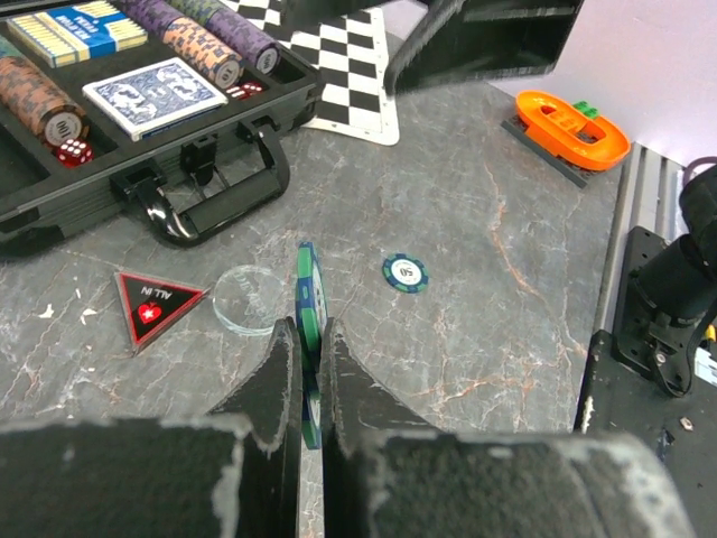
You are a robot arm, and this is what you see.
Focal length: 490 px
**Is the camera closer to pixel (370,154) than to pixel (345,398)? Answer in JSON.**
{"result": false}

**For this image, determine the depth of pixel (629,99). (in m) Answer in JSON.**
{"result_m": 0.668}

**Depth check: is pixel (560,34) in front of pixel (445,410) from the camera's point of view? Answer in JSON.**
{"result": true}

**distance from camera to pixel (634,129) in m? Answer in JSON.**
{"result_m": 0.692}

**Judging from the image, how far is pixel (629,99) from pixel (345,398) in m? Answer in JSON.**
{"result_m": 0.727}

